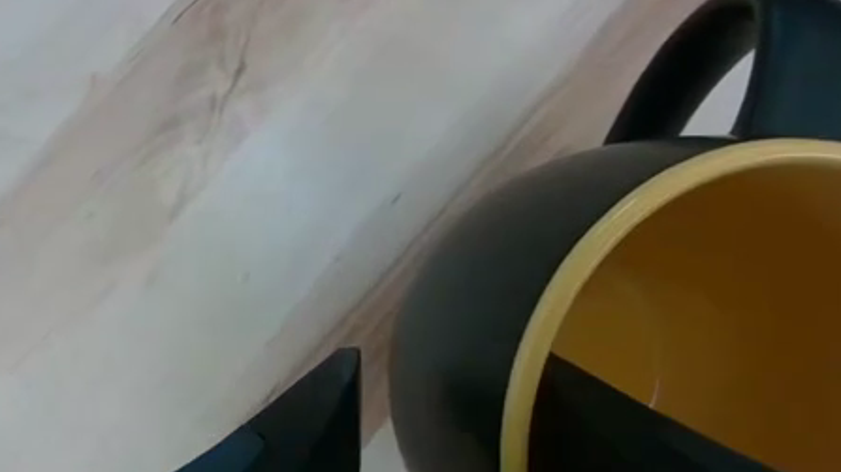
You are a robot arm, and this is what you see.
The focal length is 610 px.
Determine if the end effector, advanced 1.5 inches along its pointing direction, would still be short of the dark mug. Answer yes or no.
No.
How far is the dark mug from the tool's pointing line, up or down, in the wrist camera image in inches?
0.4 inches up.
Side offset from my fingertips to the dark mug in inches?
2.6 inches to the right.
